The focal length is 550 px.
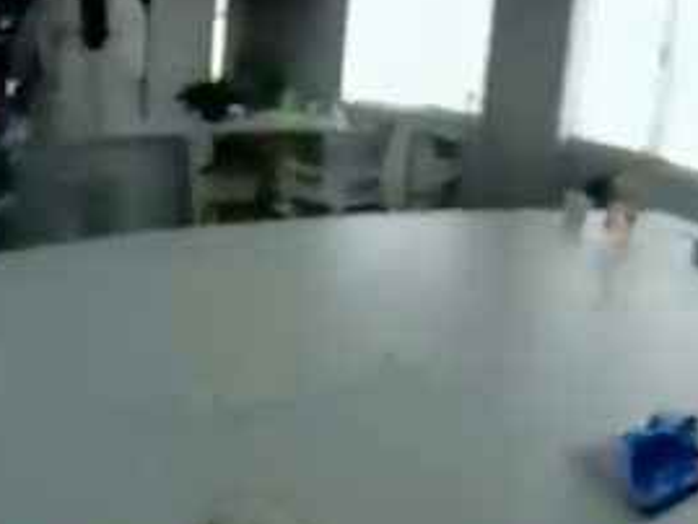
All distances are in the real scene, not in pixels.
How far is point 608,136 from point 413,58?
1.70 m

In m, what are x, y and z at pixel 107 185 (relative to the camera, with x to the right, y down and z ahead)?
(-0.581, -0.197, 1.242)

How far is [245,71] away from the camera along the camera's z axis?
20.227 ft

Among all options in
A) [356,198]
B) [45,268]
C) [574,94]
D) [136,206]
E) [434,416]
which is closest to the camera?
[434,416]

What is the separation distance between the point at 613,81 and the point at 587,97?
18.1 cm

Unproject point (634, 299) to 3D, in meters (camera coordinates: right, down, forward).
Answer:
(0.498, 0.055, 0.873)

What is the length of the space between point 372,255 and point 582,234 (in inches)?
25.10

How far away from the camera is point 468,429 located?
48.9cm

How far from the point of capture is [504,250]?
1068 millimetres

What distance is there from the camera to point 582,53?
2.60 metres

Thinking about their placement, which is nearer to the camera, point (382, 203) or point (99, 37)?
point (99, 37)

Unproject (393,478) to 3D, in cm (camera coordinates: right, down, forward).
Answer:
(3.6, 17.2, 41.5)

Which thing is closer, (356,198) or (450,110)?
(356,198)

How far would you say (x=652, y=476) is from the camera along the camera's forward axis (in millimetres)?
404

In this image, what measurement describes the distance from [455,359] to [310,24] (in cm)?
494.9

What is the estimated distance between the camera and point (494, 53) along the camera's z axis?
10.172 feet

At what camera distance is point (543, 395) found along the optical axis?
555 mm

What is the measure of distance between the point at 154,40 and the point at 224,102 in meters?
2.39

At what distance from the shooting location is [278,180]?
3116 millimetres

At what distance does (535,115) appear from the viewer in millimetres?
2905

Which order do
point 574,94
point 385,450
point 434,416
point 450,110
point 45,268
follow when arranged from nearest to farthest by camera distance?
1. point 385,450
2. point 434,416
3. point 45,268
4. point 574,94
5. point 450,110

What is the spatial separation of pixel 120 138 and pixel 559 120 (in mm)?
2315

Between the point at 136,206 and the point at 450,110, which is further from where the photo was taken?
the point at 450,110
